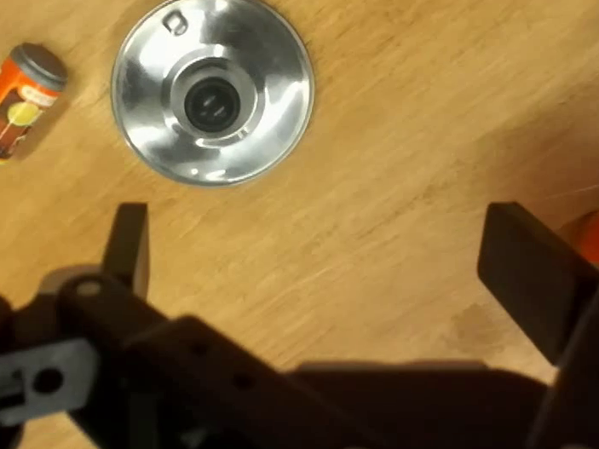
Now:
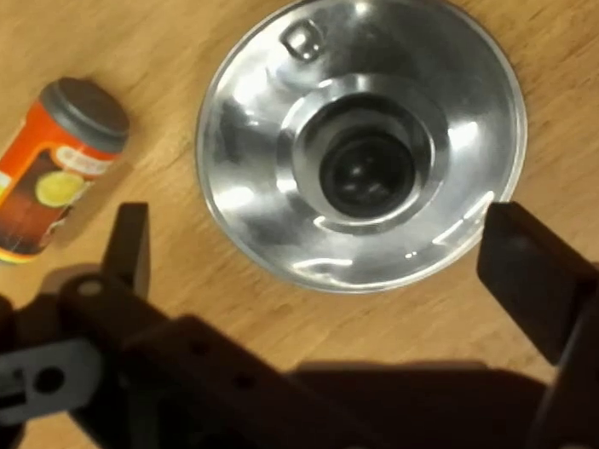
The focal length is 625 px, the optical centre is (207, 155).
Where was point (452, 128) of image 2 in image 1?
[267, 81]
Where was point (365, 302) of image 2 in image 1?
[223, 195]
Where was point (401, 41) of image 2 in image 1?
[233, 25]
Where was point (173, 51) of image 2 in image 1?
[96, 28]
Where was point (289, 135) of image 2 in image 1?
[168, 82]
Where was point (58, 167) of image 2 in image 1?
[22, 99]
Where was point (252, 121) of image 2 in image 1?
[146, 73]
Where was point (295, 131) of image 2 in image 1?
[172, 80]
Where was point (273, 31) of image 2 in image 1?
[158, 16]
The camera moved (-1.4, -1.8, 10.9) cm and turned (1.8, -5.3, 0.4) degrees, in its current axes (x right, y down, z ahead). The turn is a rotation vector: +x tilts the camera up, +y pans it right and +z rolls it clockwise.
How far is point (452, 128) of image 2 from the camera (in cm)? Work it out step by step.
Match in image 1: (267, 81)
Lens distortion: small
Without the rotation = (267, 81) rotated by (-1.8, 5.3, -0.4) degrees = (325, 99)
Disparity in x = 325 - 452 = -127 px
Pixels from centre = 325 - 207 = 118 px
Depth = (focal length · move right - pixels from centre · move ahead) / disparity = (625 · (-1.4) - 118 · 10.9) / (-127) = (-875 - 1286.2) / (-127) = -2161.2 / (-127) = 17.0 cm
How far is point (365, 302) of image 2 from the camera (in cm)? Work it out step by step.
Match in image 1: (223, 195)
Lens distortion: small
Without the rotation = (223, 195) rotated by (-1.8, 5.3, -0.4) degrees = (282, 215)
Disparity in y = 215 - 302 = -87 px
Pixels from centre = 215 - 155 = 60 px
Depth = (focal length · move down - pixels from centre · move ahead) / disparity = (625 · (-1.8) - 60 · 10.9) / (-87) = (-1125 - 654) / (-87) = -1779 / (-87) = 20.4 cm
